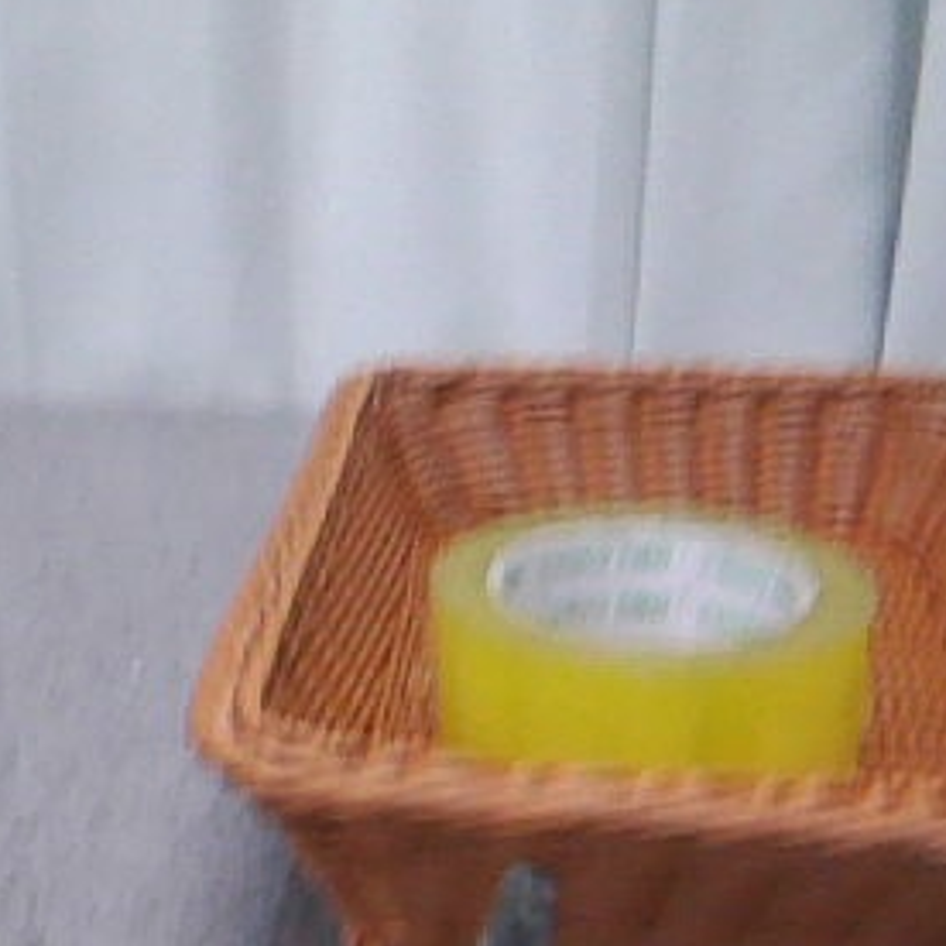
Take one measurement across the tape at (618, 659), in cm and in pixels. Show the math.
Actual size ~ 10.3 cm
Edge pixels: (434, 626), (869, 647)
Size in pixels = sqrt((869 - 434)**2 + (647 - 626)**2) = 436 px
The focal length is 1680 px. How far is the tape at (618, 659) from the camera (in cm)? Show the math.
Distance from the camera = focal length * actual size / size in pixels = 1680 * 10.3 / 436 = 39.7 cm
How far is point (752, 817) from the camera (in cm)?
30.9
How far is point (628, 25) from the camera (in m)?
0.717
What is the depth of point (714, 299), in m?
0.773
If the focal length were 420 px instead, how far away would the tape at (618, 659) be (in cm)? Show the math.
Distance from the camera = focal length * actual size / size in pixels = 420 * 10.3 / 436 = 9.9 cm
